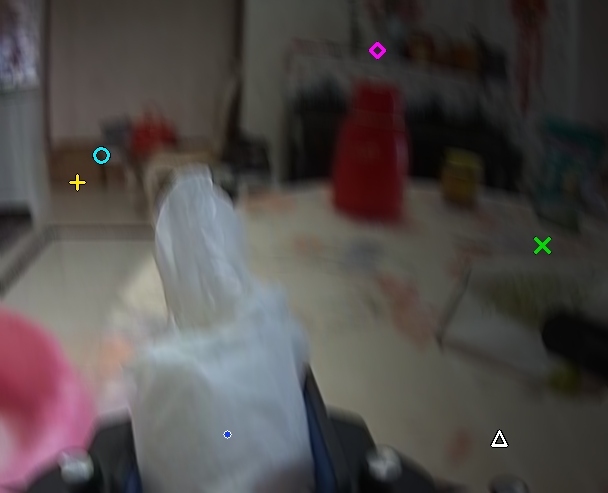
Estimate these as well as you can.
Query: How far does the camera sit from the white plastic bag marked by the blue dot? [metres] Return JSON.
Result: {"answer_m": 0.079}
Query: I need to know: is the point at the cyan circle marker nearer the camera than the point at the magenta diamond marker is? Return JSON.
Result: {"answer": false}
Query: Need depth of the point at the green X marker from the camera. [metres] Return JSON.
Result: {"answer_m": 0.754}
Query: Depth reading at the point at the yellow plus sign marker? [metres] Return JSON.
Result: {"answer_m": 3.628}
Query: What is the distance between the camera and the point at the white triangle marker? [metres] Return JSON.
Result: {"answer_m": 0.279}
